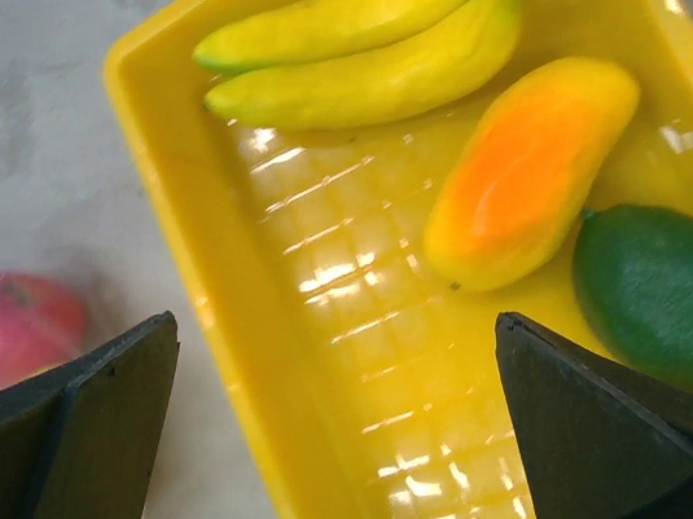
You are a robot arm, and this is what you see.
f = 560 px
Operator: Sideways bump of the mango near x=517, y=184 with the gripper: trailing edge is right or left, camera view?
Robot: Left.
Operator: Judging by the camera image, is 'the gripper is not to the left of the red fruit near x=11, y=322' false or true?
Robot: True.
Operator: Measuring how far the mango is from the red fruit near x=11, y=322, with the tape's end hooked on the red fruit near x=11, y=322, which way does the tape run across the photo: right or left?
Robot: Right.
